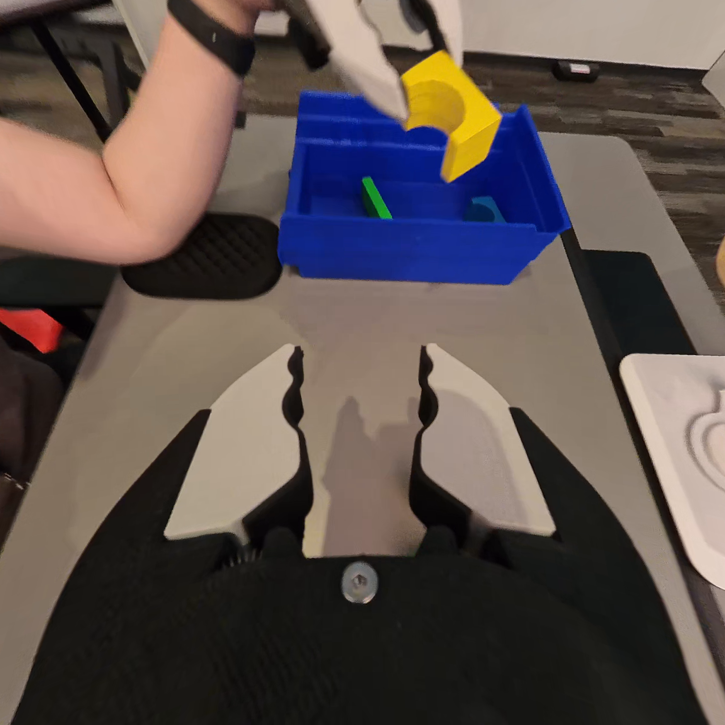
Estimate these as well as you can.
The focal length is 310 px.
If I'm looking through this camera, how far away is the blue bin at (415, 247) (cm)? 33.1 cm
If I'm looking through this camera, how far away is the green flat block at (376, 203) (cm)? 40.8 cm
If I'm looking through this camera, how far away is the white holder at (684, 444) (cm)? 31.6 cm
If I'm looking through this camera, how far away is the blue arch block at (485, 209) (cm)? 41.5 cm
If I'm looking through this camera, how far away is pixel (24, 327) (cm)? 103.3 cm
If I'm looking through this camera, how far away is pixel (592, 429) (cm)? 32.3 cm
